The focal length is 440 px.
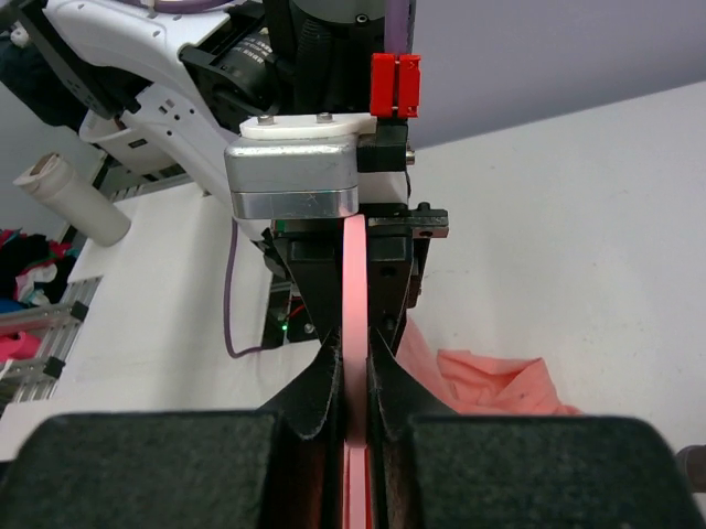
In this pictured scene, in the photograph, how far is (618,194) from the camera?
0.571 m

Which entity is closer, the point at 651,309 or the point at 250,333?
the point at 651,309

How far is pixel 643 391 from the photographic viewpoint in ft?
1.432

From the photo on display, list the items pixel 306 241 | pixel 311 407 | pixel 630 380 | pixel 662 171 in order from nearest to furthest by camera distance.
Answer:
1. pixel 311 407
2. pixel 306 241
3. pixel 630 380
4. pixel 662 171

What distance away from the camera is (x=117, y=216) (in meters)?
0.859

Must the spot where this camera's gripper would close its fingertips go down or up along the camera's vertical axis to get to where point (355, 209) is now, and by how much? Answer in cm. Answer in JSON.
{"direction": "up", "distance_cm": 3.7}

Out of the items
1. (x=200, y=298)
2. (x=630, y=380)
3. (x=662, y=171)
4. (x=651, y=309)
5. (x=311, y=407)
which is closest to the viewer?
(x=311, y=407)

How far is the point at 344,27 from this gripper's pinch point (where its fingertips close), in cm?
13.1

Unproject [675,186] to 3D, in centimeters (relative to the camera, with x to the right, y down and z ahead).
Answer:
(40.3, -10.9, 55.0)

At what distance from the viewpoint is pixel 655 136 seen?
602 millimetres

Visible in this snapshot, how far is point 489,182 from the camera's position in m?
0.655

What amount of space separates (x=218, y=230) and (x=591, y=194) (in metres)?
0.606

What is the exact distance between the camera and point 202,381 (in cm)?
61.5

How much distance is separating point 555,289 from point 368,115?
0.458 meters

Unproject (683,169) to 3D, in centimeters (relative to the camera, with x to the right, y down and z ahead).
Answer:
(42.1, -13.4, 56.1)

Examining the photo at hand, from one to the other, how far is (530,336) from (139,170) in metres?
0.964

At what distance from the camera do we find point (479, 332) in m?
0.529

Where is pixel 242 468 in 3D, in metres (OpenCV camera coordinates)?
(-0.009, 0.014, 0.032)

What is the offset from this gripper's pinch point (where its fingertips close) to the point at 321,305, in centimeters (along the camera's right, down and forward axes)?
(-1.7, -0.2, 4.9)

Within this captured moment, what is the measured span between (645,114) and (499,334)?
0.412 meters

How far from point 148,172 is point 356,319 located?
1.091 metres

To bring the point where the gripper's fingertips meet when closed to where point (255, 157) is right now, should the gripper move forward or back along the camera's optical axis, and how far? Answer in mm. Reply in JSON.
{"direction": "back", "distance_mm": 21}

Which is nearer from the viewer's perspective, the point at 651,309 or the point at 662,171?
the point at 651,309

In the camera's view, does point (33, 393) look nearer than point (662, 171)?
No

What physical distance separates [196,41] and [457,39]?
19.01 inches

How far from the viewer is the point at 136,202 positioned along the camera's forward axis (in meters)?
0.930

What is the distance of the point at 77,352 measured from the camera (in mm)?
732
